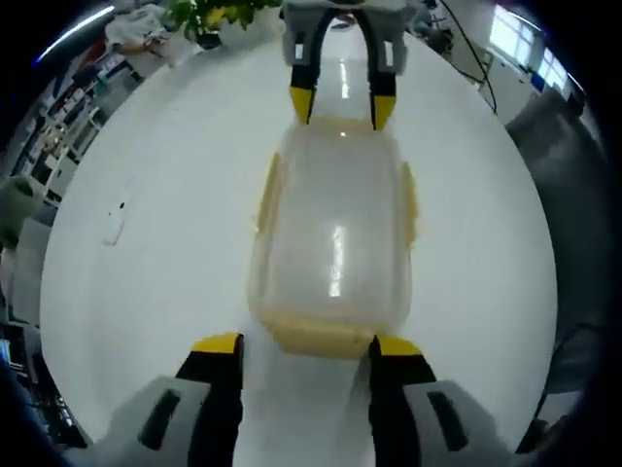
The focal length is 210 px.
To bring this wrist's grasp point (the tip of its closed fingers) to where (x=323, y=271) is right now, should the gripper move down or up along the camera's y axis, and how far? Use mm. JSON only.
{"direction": "up", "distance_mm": 29}

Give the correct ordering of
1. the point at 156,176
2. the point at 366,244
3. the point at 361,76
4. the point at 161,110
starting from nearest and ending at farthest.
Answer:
the point at 366,244 → the point at 156,176 → the point at 361,76 → the point at 161,110

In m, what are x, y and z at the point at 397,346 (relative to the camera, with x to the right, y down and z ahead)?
(0.045, 0.053, 0.087)

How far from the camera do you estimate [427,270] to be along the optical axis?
0.135 meters

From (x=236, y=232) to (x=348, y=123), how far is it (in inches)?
6.27

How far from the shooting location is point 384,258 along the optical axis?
14.1cm

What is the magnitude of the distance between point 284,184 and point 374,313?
124 millimetres

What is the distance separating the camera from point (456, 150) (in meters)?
0.171

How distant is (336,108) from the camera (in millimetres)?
203

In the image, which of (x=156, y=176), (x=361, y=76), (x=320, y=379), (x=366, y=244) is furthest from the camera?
(x=361, y=76)

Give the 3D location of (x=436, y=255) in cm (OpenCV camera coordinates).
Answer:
(10.0, 1.1, 13.8)

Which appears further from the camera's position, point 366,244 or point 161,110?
point 161,110

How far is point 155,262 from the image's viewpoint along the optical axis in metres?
0.158

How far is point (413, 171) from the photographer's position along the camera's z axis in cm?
16.5

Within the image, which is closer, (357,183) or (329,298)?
(329,298)

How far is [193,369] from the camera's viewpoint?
6.5 centimetres

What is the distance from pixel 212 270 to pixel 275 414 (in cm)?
12.3

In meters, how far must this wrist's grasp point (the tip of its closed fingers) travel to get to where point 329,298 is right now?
0.023

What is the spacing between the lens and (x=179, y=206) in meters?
0.176

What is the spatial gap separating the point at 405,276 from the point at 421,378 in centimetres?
8.4

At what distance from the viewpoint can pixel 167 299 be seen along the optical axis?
0.145 meters

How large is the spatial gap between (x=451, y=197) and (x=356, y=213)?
0.317 feet

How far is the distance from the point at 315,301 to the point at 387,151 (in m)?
0.151

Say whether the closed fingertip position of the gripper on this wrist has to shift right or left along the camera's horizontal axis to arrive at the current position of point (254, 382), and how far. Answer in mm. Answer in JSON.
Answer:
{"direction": "left", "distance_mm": 37}

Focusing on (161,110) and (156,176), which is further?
(161,110)

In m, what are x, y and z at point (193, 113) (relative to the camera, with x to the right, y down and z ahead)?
(-0.182, -0.203, 0.240)

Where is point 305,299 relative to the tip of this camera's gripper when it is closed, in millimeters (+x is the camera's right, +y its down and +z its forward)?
(1, -11, 11)
